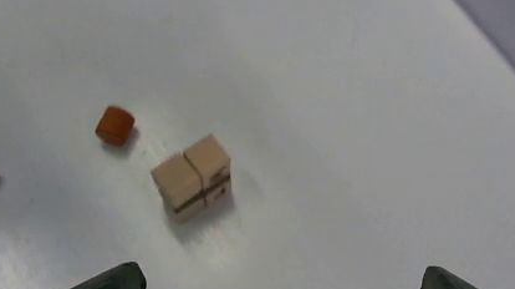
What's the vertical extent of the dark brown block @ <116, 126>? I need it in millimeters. 27 mm
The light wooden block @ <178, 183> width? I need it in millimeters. 34 mm
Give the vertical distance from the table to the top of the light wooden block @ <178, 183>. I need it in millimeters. 74 mm
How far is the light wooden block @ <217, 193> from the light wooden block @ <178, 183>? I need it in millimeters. 63 mm
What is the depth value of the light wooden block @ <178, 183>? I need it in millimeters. 403 mm
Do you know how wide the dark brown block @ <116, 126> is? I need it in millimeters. 30 mm
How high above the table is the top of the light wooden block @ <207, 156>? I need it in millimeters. 75 mm
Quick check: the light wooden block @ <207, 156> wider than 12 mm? Yes
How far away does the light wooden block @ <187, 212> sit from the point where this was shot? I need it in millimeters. 454 mm
